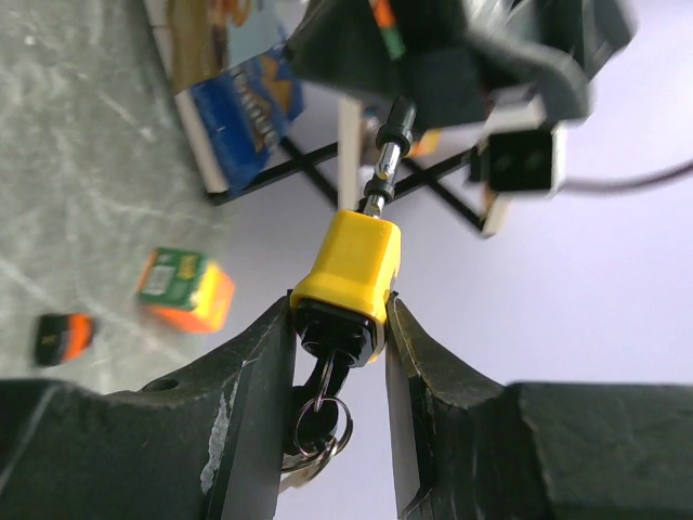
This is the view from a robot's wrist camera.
What's the as-the-crow-flies distance from the yellow padlock located at (349, 269) to the spot at (418, 291)? Use cm. Answer in JSON. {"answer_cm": 58.6}
How far is the yellow padlock located at (349, 269) from where the picture was taken? Use cm. Answer in JSON. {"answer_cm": 12.7}
Can you estimate how far the key located at (323, 381) is from the spot at (507, 229)? Use cm. Answer in JSON. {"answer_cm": 64.2}
depth from camera for the key located at (323, 381)
Use cm. Answer in JSON. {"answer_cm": 12.7}
Compare the spot at (586, 93) with the spot at (243, 275): which one is closer to the camera? Answer in JSON. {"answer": "spot at (586, 93)"}
Work out how far the spot at (418, 291) is from the camera's viewpoint. Use cm. Answer in JSON. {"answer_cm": 70.1}
Is the spot at (39, 99) more than 16 centimetres from where the picture was taken? Answer in JSON. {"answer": true}
Which is farther away in this picture, the spot at (507, 229) or the spot at (420, 107)? Answer in JSON. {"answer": "spot at (507, 229)"}
